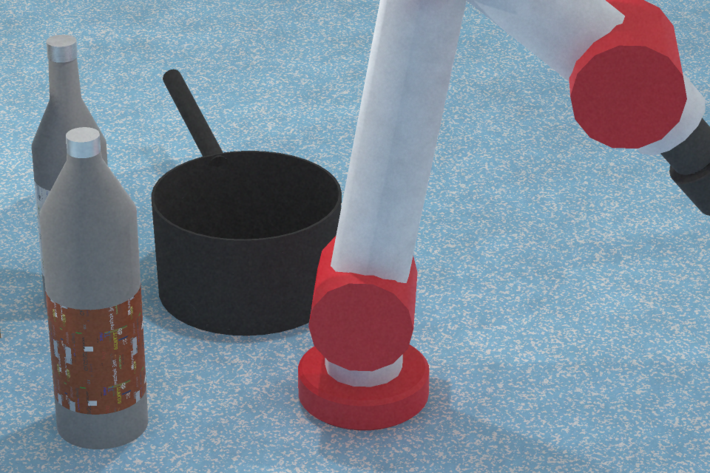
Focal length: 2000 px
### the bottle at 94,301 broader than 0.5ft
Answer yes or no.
No.

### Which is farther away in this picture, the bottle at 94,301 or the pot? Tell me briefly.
The pot, by depth.

